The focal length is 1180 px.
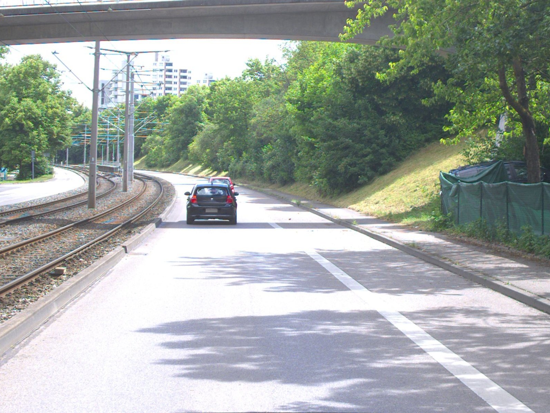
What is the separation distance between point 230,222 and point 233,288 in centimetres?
2220

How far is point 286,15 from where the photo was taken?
135 feet

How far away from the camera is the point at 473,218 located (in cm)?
2940

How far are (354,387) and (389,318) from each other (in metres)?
4.72

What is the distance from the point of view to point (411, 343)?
11653 mm

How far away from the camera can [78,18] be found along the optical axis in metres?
40.4

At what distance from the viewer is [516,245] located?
24.2 m

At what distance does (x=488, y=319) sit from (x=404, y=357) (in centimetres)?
336

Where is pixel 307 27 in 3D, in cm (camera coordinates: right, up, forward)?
(113, 625, 4151)

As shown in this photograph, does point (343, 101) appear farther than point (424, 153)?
Yes

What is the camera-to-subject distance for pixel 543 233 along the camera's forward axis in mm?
22384

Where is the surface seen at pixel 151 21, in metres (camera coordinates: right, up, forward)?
(-4.33, 6.41, 41.17)

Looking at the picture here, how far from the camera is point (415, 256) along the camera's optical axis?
83.9ft

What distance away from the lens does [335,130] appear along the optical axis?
58528mm

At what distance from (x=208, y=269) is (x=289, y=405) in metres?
12.9

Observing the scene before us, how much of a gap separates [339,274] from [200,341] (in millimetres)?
8387

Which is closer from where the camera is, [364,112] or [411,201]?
[411,201]

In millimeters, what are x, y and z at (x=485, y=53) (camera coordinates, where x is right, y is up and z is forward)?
(3657, 2639, 20464)

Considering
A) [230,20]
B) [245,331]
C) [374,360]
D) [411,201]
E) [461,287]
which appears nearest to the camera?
[374,360]

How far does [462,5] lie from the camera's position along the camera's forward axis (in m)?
23.3

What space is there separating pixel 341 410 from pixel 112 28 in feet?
114

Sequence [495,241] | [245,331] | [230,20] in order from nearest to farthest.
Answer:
[245,331]
[495,241]
[230,20]

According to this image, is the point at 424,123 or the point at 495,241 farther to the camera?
the point at 424,123
